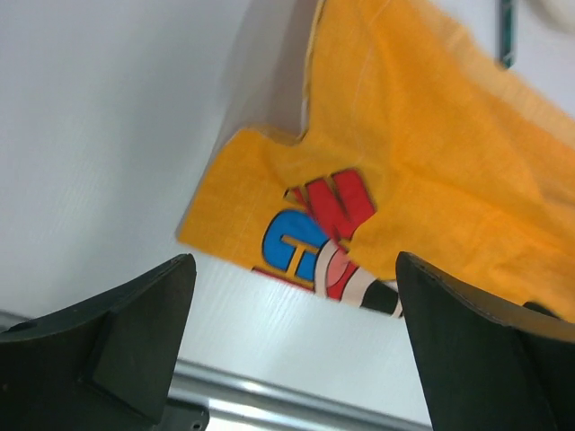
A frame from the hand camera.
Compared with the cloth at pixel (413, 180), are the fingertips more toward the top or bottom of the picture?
Bottom
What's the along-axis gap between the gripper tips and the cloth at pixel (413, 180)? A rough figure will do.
17 centimeters
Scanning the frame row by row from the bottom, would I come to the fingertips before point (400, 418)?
No
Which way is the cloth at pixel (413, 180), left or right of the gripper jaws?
Right
